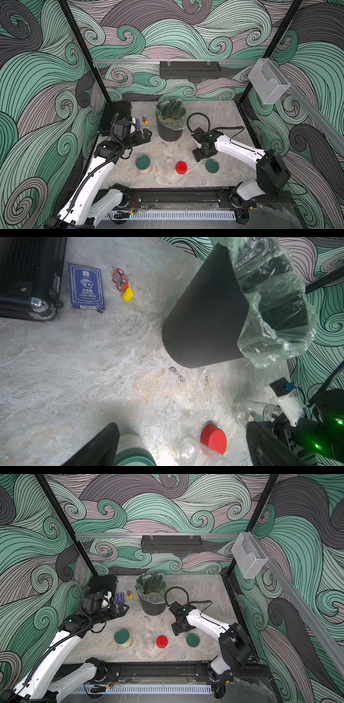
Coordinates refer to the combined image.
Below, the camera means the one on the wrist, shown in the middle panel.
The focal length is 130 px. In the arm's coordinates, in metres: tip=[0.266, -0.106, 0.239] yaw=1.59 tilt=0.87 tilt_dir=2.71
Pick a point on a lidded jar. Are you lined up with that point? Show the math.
Lidded jar: pixel (135, 451)
Where the gripper would land if lowered vertically: (135, 405)
Error right in the image ≈ -0.008 m
Error up in the image ≈ -0.053 m
Image right, in the arm's axes = (cos(yaw), sin(yaw)) = (cos(1.59), sin(1.59)) = (-0.019, 1.000)
Image up, in the arm's axes = (-sin(yaw), cos(yaw)) = (-1.000, -0.019)
Move = error right × image right + error up × image up = -0.008 × (-0.019, 1.000) + (-0.053) × (-1.000, -0.019) = (0.053, -0.007) m
Goal = tip + move = (0.266, -0.106) + (0.053, -0.007) = (0.319, -0.113) m
Distance to move = √(0.053² + (-0.007)²) = 0.053 m
Lined up (within 0.02 m)? 0.053 ≥ 0.02, so no
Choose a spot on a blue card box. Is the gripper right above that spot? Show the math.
Blue card box: pixel (86, 287)
Where the gripper would land if lowered vertically: (135, 405)
Error right in the image ≈ -0.129 m
Error up in the image ≈ 0.230 m
Image right, in the arm's axes = (cos(yaw), sin(yaw)) = (cos(1.59), sin(1.59)) = (-0.019, 1.000)
Image up, in the arm's axes = (-sin(yaw), cos(yaw)) = (-1.000, -0.019)
Move = error right × image right + error up × image up = -0.129 × (-0.019, 1.000) + 0.230 × (-1.000, -0.019) = (-0.228, -0.133) m
Goal = tip + move = (0.266, -0.106) + (-0.228, -0.133) = (0.038, -0.239) m
Distance to move = √((-0.228)² + (-0.133)²) = 0.264 m
Lined up (within 0.02 m)? 0.264 ≥ 0.02, so no
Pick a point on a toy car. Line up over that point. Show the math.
Toy car: pixel (120, 279)
Where the gripper would land if lowered vertically: (135, 405)
Error right in the image ≈ -0.068 m
Error up in the image ≈ 0.275 m
Image right, in the arm's axes = (cos(yaw), sin(yaw)) = (cos(1.59), sin(1.59)) = (-0.019, 1.000)
Image up, in the arm's axes = (-sin(yaw), cos(yaw)) = (-1.000, -0.019)
Move = error right × image right + error up × image up = -0.068 × (-0.019, 1.000) + 0.275 × (-1.000, -0.019) = (-0.274, -0.073) m
Goal = tip + move = (0.266, -0.106) + (-0.274, -0.073) = (-0.008, -0.179) m
Distance to move = √((-0.274)² + (-0.073)²) = 0.284 m
Already lined up (within 0.02 m)? 0.284 ≥ 0.02, so no
